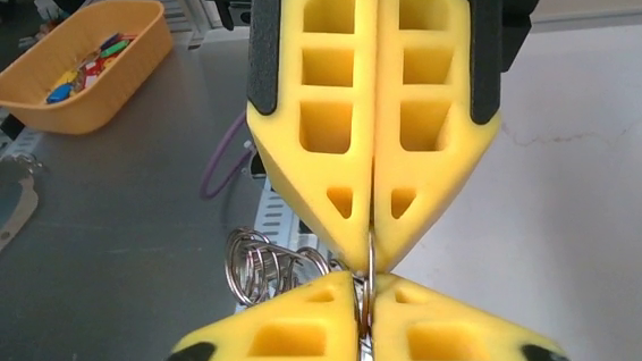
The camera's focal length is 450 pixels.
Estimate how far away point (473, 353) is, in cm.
6.7
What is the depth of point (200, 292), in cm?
41.4
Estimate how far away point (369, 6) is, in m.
0.092
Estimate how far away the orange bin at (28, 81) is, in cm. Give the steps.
Real span ≈ 24.4 cm
Edges: (24, 121), (162, 9)
Span in the image = sqrt((162 - 24)^2 + (121 - 9)^2) = 178 px
Depth = focal length * real span / span in the image = 450 * 24.4 / 178 = 61.7 cm
